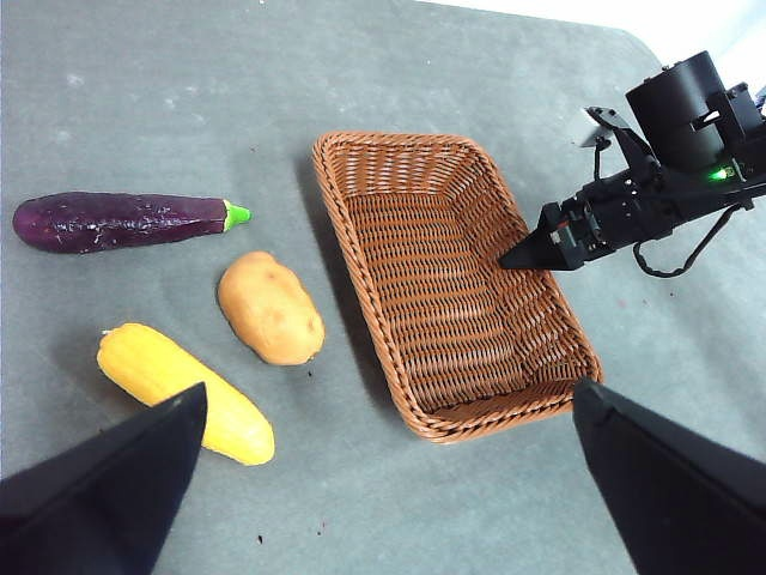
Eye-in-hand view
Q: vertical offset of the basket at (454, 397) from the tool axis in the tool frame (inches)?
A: down: 6.9 in
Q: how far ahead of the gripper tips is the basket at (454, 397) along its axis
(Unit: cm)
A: 28.6 cm
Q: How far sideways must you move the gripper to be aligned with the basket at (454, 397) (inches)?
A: right: 2.1 in
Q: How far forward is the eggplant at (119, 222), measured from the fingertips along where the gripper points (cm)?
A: 28.4 cm
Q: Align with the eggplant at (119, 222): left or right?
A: left
